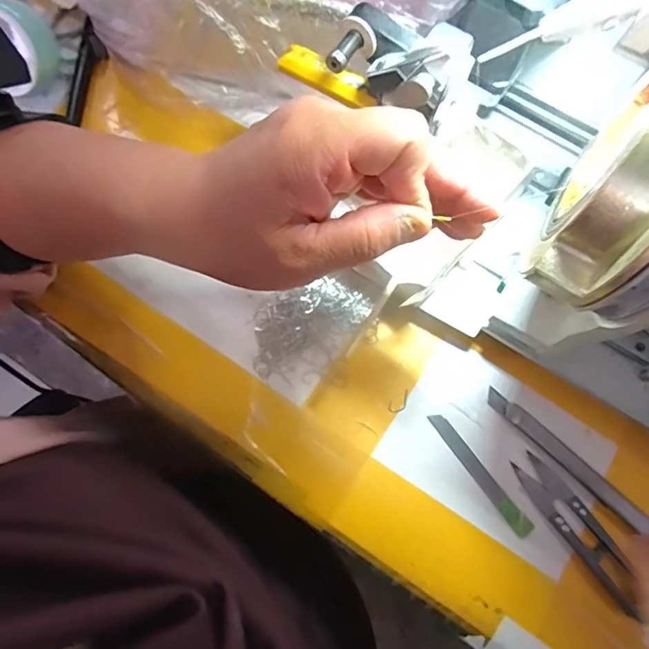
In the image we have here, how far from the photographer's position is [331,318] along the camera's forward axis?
1.023 ft

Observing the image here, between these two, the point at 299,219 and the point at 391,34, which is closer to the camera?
the point at 299,219

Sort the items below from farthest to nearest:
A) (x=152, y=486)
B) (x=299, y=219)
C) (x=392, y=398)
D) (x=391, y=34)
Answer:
(x=392, y=398)
(x=152, y=486)
(x=391, y=34)
(x=299, y=219)

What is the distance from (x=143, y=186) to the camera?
0.657 feet

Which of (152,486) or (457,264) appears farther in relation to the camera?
(457,264)

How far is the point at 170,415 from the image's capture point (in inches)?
11.86

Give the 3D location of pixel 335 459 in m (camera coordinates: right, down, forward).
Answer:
(0.006, 0.078, 0.290)

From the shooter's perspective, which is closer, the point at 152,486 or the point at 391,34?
the point at 391,34

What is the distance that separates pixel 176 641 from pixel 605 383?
26.0cm

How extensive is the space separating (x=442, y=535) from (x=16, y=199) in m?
0.274

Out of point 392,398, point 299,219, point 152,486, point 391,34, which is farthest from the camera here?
point 392,398

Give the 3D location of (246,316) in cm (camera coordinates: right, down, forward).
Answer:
(-4.9, -0.5, 31.5)

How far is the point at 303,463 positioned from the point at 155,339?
0.120 metres

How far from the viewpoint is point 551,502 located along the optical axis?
0.290 m

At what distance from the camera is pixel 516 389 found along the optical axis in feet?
1.002

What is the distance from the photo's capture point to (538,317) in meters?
0.275

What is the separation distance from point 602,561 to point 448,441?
0.104 meters

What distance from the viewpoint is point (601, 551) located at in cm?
27.9

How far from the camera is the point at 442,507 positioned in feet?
0.942

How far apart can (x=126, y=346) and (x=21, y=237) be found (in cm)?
9.6

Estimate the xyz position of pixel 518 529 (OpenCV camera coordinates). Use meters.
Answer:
(0.110, 0.116, 0.283)

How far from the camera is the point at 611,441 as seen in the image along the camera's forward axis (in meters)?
0.302

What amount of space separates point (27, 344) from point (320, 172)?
3.698 feet
